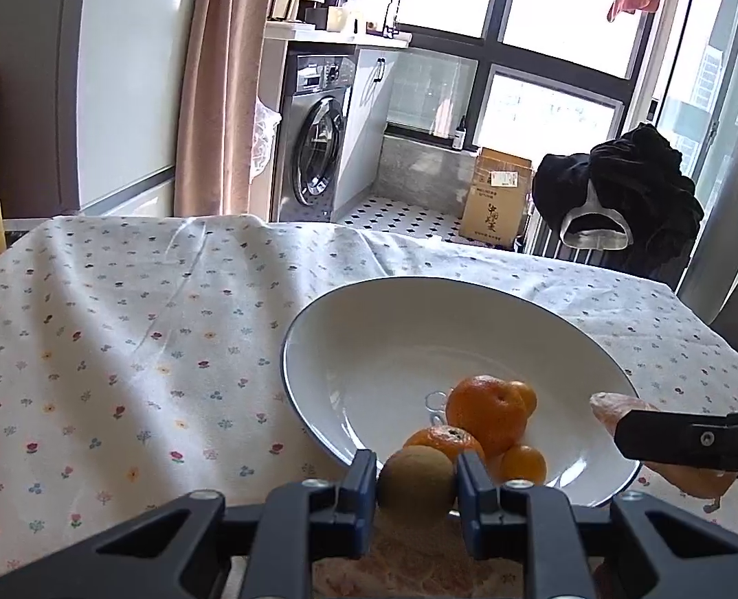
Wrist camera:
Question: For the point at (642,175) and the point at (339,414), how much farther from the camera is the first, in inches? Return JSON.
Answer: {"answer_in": 32.2}

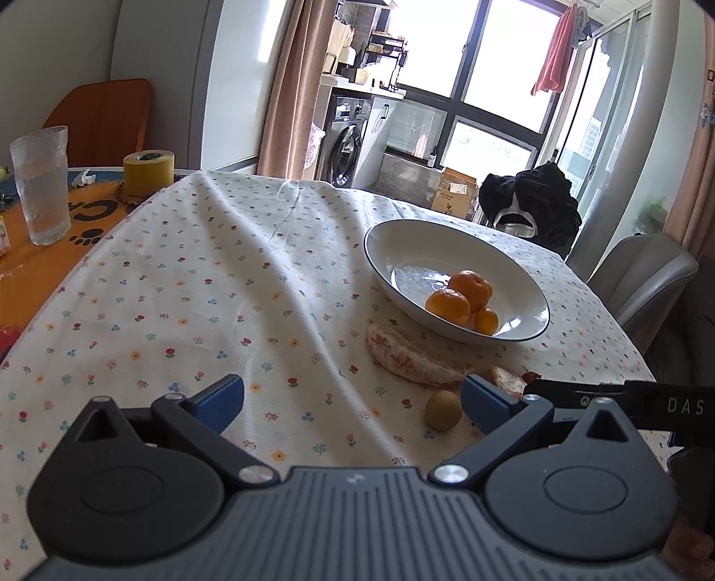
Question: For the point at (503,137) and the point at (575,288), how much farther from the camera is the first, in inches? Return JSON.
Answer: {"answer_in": 73.5}

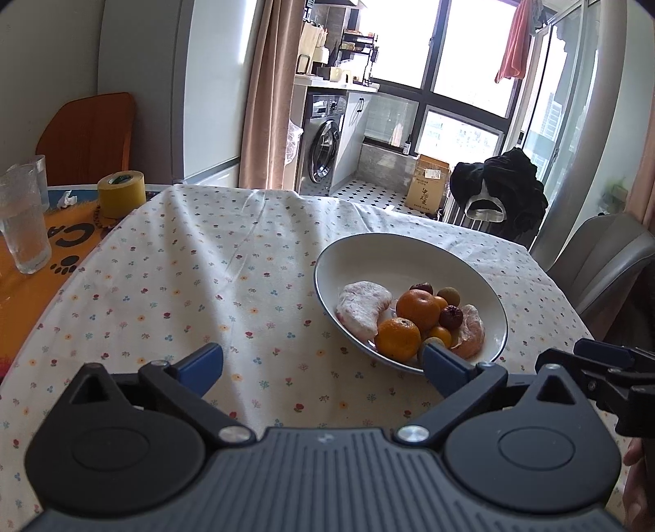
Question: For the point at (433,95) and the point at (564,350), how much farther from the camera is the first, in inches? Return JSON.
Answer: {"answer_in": 75.8}

